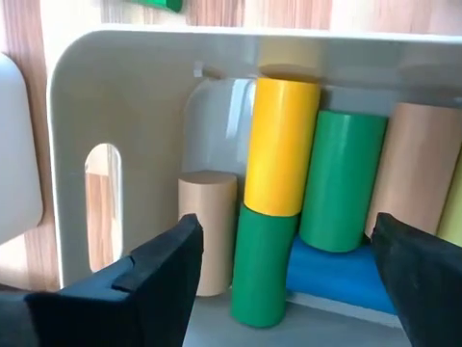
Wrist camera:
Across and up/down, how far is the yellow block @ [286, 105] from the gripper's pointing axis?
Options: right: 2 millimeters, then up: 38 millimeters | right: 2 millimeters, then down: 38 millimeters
right: 2 millimeters, then up: 38 millimeters
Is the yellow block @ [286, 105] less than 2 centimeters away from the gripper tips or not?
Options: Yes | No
No
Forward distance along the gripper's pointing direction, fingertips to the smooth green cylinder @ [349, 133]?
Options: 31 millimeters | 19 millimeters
31 millimeters
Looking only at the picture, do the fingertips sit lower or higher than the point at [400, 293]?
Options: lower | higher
higher
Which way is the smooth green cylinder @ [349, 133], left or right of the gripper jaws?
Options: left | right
right
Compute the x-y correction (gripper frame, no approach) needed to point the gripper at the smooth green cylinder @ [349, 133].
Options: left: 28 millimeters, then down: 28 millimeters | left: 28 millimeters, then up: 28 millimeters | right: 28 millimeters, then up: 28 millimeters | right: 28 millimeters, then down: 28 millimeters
right: 28 millimeters, then up: 28 millimeters
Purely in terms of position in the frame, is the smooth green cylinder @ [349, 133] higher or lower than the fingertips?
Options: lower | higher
higher
